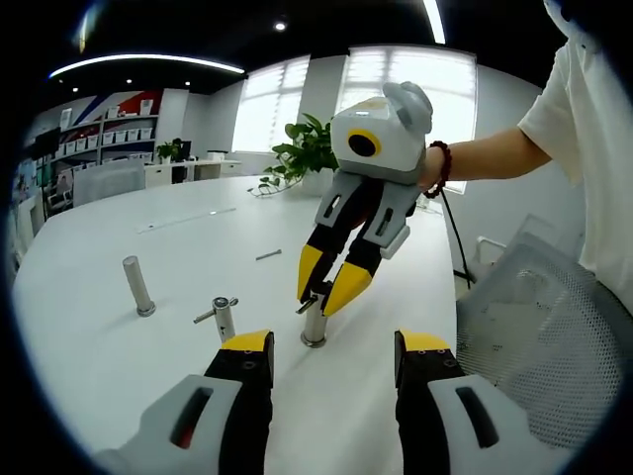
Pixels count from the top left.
[INFO] farther of the spot at pixel (x=274, y=120) and the spare cotter pin located at (x=266, y=253): the spot at pixel (x=274, y=120)
[INFO] sensor-to-spot at pixel (x=222, y=170) distance: 282.7 cm
[INFO] which nearer the spot at pixel (x=289, y=348) vs the spot at pixel (x=486, y=261): the spot at pixel (x=289, y=348)
